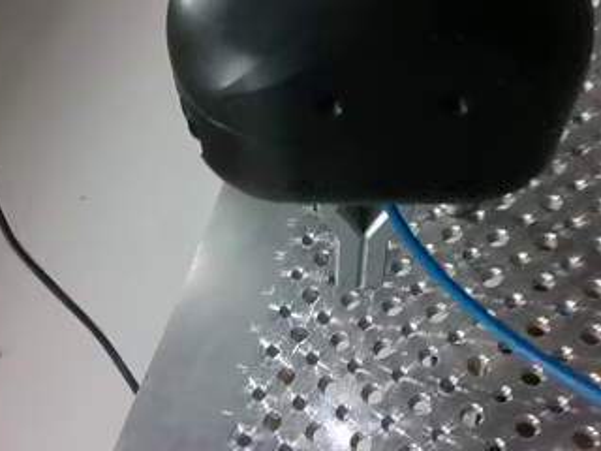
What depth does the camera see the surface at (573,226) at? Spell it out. two hundred forty-six millimetres
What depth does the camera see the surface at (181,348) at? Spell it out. two hundred eighty millimetres
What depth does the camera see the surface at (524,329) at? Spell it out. two hundred thirty-one millimetres
